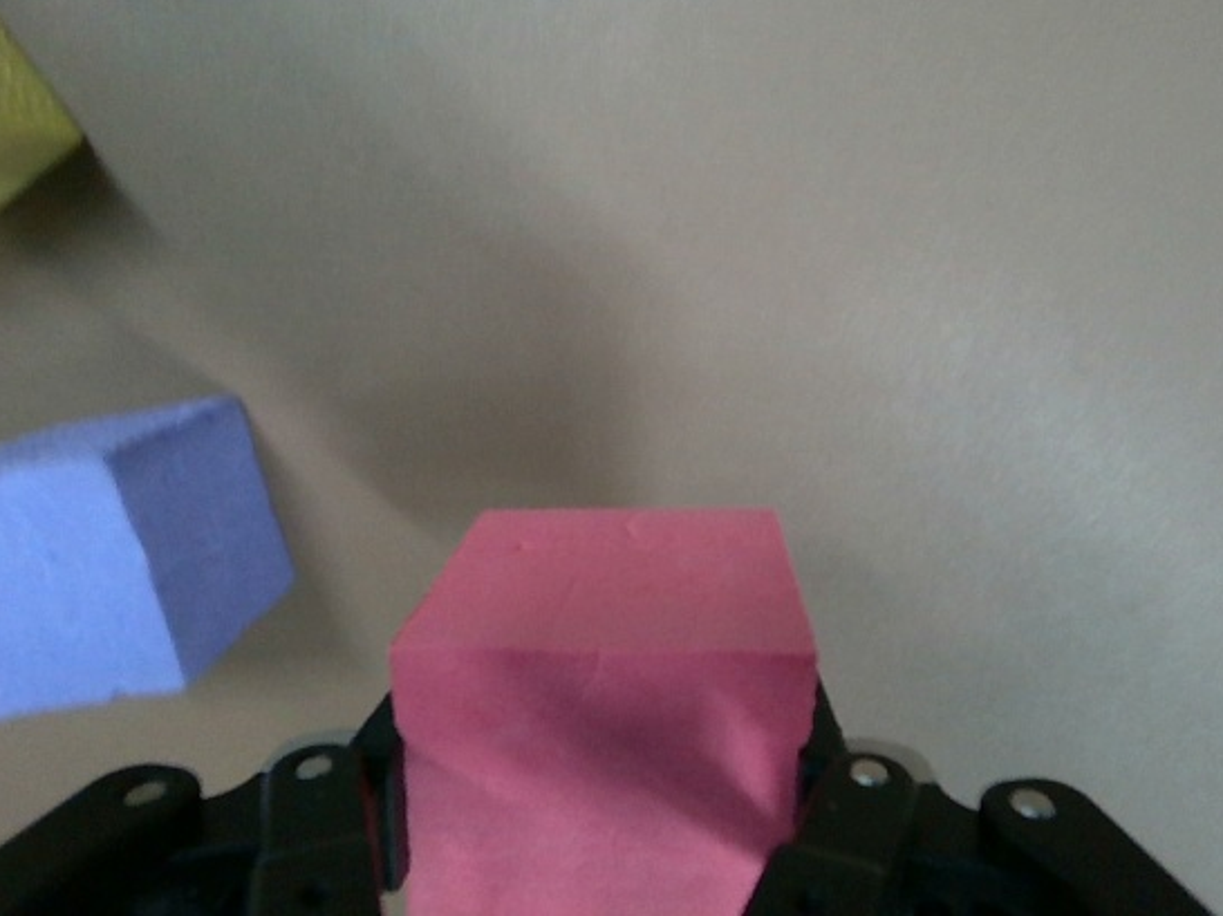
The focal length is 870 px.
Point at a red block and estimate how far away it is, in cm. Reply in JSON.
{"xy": [605, 668], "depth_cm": 11.7}
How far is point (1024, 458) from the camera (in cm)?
24.8
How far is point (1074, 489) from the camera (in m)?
0.250
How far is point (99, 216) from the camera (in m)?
0.237
